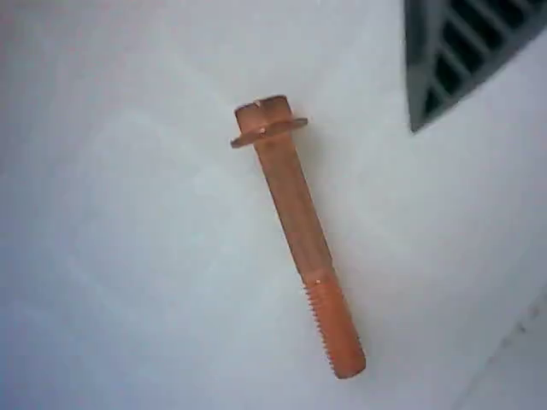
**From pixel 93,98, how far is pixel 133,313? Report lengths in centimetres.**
10.7

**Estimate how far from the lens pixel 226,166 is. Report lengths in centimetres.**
20.7

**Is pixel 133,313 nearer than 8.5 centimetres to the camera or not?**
No

